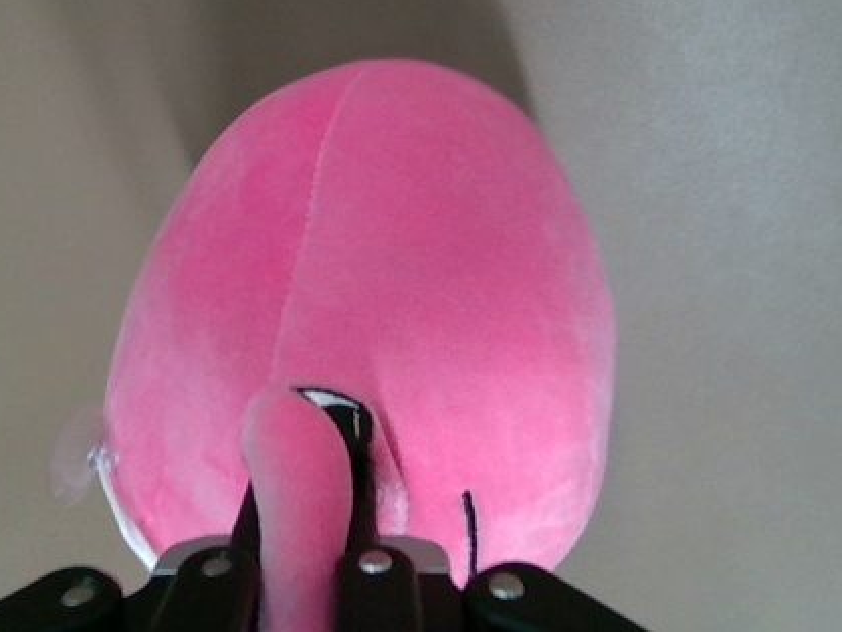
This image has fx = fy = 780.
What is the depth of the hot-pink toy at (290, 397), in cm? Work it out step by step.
Actual span ≈ 14.2 cm
Endpoints: (112, 498), (589, 230)
Span in the image = √((589 − 112)² + (498 − 230)²) = 547 px
Depth = focal length × actual span ÷ span in the image = 780 × 14.2 ÷ 547 = 20.2 cm
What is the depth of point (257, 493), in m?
0.14
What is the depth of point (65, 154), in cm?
41.4
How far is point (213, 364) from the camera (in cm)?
17.6
